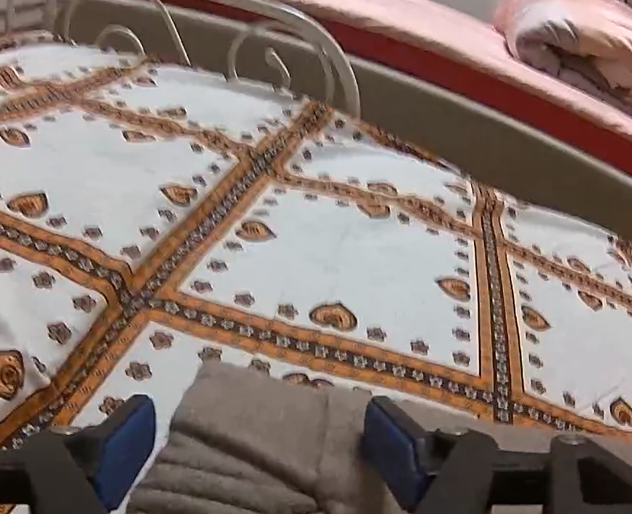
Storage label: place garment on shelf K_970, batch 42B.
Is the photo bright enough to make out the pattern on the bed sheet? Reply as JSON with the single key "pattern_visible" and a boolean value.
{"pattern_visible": true}
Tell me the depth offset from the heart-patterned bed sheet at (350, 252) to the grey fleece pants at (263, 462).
-21.8 centimeters.
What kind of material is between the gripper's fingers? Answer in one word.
Fabric
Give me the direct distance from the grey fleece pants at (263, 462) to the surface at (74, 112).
37.5 centimeters.
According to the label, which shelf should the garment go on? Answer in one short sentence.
The garment should go on shelf K_970.
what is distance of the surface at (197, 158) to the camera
40.3 centimeters.
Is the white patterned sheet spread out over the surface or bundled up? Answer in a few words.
Spread out
